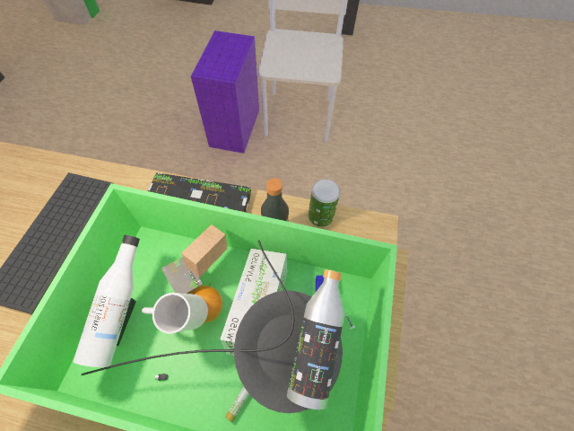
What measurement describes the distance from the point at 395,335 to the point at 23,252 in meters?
0.87

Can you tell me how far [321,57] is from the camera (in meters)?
1.90

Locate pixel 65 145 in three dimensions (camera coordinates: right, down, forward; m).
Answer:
(-1.368, -0.428, 2.146)

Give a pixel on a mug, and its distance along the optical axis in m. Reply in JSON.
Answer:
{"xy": [177, 312], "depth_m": 0.692}

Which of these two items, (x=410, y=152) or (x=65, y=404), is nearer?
(x=65, y=404)

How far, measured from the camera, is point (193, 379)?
2.300 feet

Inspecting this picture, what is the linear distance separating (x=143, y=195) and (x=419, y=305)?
143.1 cm

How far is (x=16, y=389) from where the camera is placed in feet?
1.78

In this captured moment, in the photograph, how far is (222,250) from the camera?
0.75 metres

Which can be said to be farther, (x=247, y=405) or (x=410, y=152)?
(x=410, y=152)

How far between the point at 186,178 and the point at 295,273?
380 mm

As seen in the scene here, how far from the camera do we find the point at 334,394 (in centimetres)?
69.2

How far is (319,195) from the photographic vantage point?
787 mm

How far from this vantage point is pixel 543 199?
6.606ft

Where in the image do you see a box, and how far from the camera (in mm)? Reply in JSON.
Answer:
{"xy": [204, 250], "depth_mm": 686}

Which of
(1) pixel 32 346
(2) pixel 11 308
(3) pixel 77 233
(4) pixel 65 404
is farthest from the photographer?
(3) pixel 77 233

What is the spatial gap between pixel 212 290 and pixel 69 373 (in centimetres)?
32.7

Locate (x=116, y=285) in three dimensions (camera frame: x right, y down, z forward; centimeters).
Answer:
(-30.7, 12.5, 62.5)

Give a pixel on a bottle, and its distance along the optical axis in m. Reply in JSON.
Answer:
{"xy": [317, 346], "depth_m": 0.546}

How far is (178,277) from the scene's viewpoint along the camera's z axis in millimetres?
716
